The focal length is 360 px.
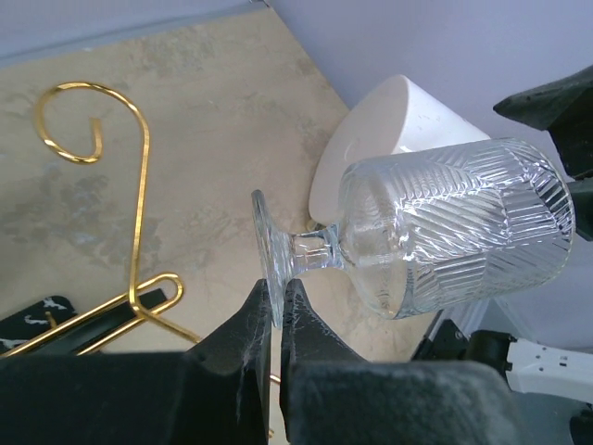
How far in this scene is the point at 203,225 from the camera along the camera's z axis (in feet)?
1.70

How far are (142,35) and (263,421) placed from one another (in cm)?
65.2

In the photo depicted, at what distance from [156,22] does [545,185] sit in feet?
2.16

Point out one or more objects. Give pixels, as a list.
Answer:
- ribbed clear wine glass (445, 232)

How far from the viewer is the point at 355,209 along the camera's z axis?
13.8 centimetres

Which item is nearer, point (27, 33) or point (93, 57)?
point (27, 33)

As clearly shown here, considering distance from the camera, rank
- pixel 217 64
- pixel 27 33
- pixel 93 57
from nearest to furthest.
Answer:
pixel 27 33 < pixel 93 57 < pixel 217 64

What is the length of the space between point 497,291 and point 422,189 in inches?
2.10

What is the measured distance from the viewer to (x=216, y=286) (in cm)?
49.8

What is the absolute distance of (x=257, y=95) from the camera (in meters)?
0.66

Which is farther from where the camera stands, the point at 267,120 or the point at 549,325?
the point at 549,325

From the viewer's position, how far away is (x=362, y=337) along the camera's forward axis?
59.5 cm

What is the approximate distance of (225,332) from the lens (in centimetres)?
8.9

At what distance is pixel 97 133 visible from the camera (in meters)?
0.47

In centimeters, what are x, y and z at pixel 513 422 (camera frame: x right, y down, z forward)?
(1.8, 1.6, 3.0)

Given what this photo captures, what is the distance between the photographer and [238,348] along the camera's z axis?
0.258 ft

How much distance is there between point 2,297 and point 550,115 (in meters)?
0.52

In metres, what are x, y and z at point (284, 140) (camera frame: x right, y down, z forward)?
(-0.029, -0.154, 0.655)
